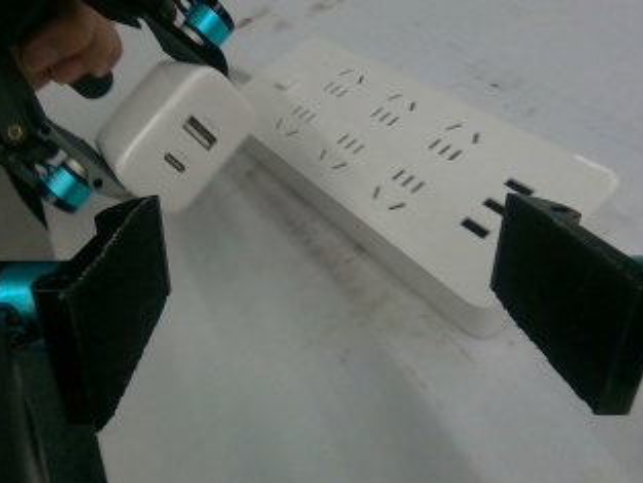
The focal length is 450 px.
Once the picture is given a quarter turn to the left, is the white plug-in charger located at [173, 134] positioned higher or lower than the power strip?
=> lower
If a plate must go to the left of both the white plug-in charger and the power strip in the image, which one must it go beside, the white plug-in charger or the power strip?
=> the white plug-in charger
